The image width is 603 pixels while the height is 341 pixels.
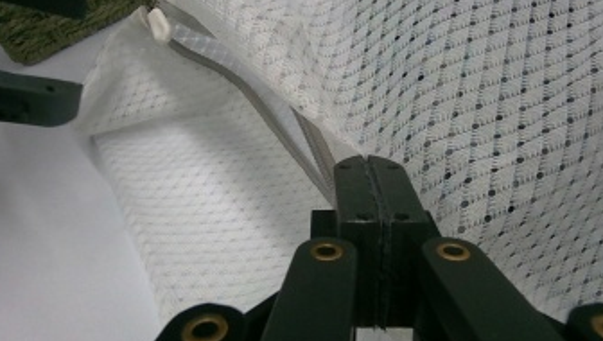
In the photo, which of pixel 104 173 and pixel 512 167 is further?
pixel 104 173

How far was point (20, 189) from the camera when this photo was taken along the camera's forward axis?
0.222m

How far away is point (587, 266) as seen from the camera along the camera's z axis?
0.410ft

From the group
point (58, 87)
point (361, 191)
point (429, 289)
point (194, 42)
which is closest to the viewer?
point (429, 289)

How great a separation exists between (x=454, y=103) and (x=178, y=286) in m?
0.142

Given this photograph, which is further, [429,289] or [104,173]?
[104,173]

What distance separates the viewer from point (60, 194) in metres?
0.217

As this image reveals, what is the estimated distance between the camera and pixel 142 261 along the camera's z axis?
0.629 ft

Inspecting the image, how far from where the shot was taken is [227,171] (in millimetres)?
213

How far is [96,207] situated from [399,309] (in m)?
0.182

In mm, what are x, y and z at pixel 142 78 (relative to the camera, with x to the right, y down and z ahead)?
(-86, -51, 219)

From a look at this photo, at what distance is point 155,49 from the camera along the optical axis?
0.697 ft

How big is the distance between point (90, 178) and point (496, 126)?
0.204 meters

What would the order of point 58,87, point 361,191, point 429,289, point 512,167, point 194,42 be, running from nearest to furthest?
point 429,289, point 361,191, point 512,167, point 58,87, point 194,42

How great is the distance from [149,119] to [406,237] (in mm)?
190

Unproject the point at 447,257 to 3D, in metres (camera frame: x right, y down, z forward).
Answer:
(0.026, 0.015, 0.068)

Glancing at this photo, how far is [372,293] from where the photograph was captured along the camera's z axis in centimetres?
8.1

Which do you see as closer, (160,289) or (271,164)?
(160,289)

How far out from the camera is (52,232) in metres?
0.206

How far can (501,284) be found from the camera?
0.196ft

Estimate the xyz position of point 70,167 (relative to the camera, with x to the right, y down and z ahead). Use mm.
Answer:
(-128, -2, 226)

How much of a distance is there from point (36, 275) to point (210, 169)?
3.71 inches
